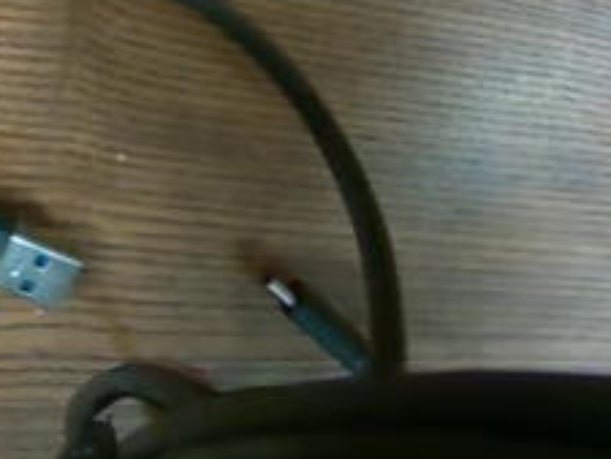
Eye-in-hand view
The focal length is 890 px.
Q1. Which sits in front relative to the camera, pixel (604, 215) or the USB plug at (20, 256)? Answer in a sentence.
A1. Between the USB plug at (20, 256) and pixel (604, 215), the nearer to the camera turns out to be the USB plug at (20, 256).

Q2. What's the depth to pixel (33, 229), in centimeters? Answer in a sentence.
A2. The camera is separated from pixel (33, 229) by 15.6 cm.

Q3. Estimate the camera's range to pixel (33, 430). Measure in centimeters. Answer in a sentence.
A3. The distance between the lens and pixel (33, 430) is 16.9 cm.

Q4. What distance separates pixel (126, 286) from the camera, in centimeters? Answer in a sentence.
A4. From the viewpoint of this photo, pixel (126, 286) is 17.0 cm away.

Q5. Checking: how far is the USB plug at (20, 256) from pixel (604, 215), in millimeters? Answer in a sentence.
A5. Going straight from the USB plug at (20, 256) to pixel (604, 215) covers 147 mm.

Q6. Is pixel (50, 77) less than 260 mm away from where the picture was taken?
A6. yes

